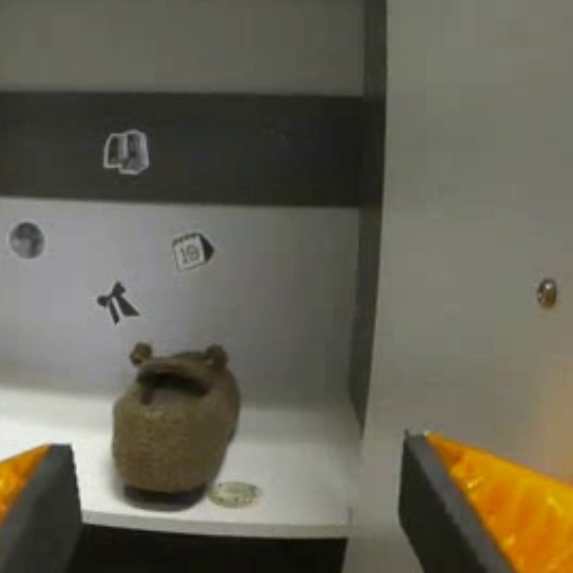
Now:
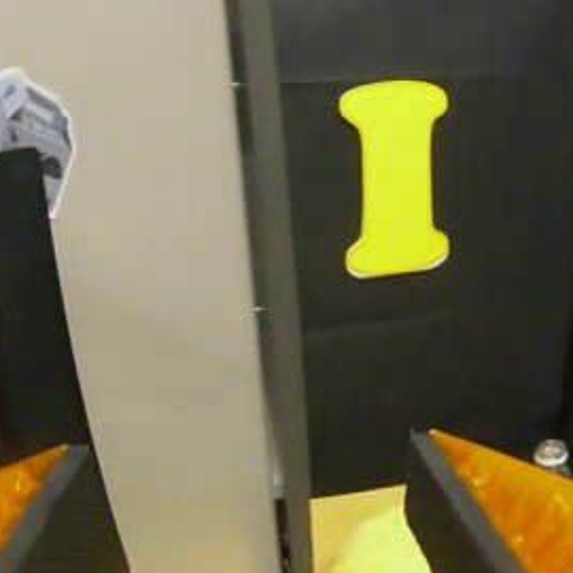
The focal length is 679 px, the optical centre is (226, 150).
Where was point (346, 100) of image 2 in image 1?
hidden
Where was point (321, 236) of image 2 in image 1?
hidden
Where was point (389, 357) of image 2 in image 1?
hidden
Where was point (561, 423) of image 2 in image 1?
out of view
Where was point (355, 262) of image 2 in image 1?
hidden
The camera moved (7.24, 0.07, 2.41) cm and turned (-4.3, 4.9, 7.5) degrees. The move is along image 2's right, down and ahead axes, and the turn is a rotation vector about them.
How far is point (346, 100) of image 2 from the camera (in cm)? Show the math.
Match in image 1: hidden, so can't triangulate
Estimated depth ≈ 99.0 cm
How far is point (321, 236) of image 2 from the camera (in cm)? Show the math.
Match in image 1: hidden, so can't triangulate
Estimated depth ≈ 99.9 cm
